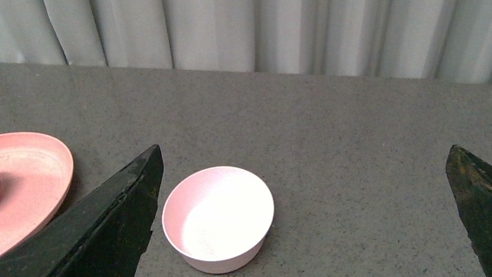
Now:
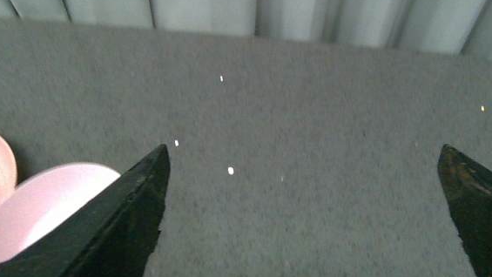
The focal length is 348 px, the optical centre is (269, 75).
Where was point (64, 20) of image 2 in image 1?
[103, 65]
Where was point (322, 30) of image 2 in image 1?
[310, 65]
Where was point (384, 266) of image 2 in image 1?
[349, 227]
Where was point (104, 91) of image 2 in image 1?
[134, 113]
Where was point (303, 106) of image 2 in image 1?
[291, 120]
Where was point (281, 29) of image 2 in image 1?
[276, 65]
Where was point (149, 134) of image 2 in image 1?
[169, 142]
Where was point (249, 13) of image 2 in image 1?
[249, 53]
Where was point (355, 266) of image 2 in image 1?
[326, 227]
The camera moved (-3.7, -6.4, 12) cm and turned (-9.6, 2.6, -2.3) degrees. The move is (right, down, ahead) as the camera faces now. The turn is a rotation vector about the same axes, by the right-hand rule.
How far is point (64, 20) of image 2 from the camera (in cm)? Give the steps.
In image 1: (103, 65)
Lens distortion: small
With the camera's turn undone = (103, 65) rotated by (9.6, -2.6, 2.3) degrees = (81, -2)
Disparity in y = -2 - 20 = -22 px
Pixels from centre = -2 - 75 = -77 px
Depth = (focal length * move down - pixels from centre * move ahead) / disparity = (348 * (-6.4) - (-77) * 12) / (-22) = (-2227.2 - (-924)) / (-22) = -1303.2 / (-22) = 59.2 cm
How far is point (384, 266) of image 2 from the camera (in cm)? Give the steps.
In image 1: (349, 227)
Lens distortion: small
With the camera's turn undone = (349, 227) rotated by (9.6, -2.6, 2.3) degrees = (324, 163)
Disparity in y = 163 - 266 = -103 px
Pixels from centre = 163 - 75 = 88 px
Depth = (focal length * move down - pixels from centre * move ahead) / disparity = (348 * (-6.4) - 88 * 12) / (-103) = (-2227.2 - 1056) / (-103) = -3283.2 / (-103) = 31.9 cm
